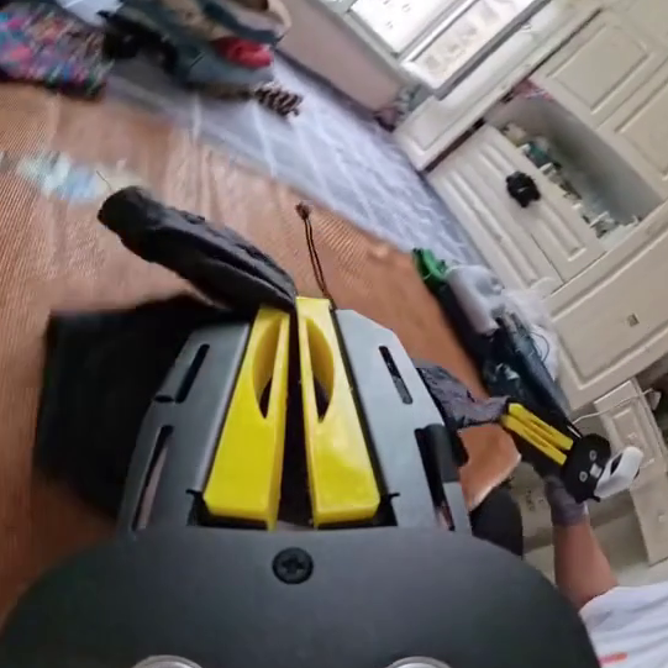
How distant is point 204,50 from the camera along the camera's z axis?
0.62m

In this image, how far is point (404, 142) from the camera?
101.31 inches

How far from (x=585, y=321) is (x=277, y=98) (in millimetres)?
1929

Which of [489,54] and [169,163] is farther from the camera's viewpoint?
[489,54]

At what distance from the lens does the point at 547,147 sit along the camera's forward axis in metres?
2.27

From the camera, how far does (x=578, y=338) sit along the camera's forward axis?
1.72 metres

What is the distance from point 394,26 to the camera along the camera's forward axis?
2266mm

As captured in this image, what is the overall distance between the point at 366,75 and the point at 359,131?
0.79 meters

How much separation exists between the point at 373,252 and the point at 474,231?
1515mm

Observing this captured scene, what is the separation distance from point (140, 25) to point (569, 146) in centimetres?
278.5

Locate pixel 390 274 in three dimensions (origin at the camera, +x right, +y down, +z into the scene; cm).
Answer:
(17.4, -17.8, 104.2)

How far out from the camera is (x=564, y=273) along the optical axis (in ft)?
5.90

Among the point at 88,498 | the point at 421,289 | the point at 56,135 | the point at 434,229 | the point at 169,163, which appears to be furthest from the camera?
the point at 434,229

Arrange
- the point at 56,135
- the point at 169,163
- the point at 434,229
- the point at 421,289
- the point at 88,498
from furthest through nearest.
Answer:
the point at 434,229 → the point at 421,289 → the point at 169,163 → the point at 56,135 → the point at 88,498

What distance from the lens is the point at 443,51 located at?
2246 mm

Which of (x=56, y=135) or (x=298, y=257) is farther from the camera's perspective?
(x=298, y=257)

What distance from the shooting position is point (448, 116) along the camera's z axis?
227.3 cm

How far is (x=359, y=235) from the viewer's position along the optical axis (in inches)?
40.74

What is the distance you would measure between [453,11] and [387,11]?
0.62 m

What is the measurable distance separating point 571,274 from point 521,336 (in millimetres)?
845

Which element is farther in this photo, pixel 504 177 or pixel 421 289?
pixel 504 177

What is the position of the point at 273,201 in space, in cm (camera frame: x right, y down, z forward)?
(-13.3, -29.5, 73.1)

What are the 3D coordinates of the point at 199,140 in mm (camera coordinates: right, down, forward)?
(-282, -410, 628)
